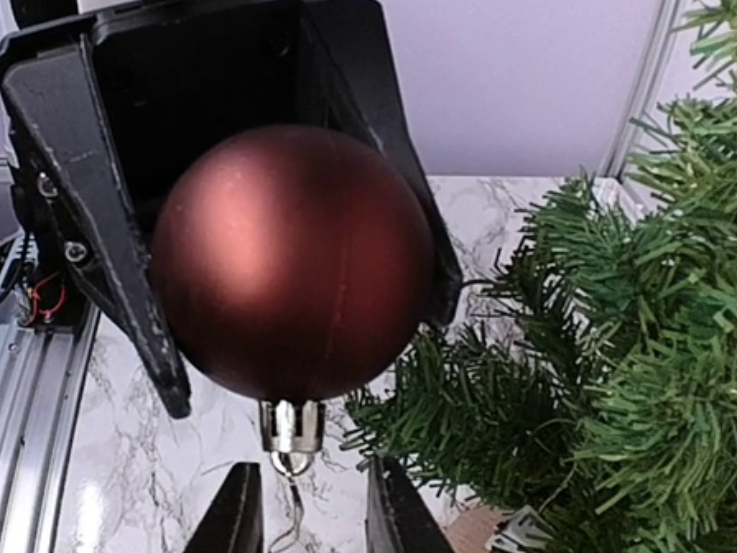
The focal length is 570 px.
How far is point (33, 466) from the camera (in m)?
0.387
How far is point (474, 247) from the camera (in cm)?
64.4
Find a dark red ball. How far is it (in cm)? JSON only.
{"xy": [293, 242], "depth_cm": 7.9}
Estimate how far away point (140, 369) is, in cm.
47.9
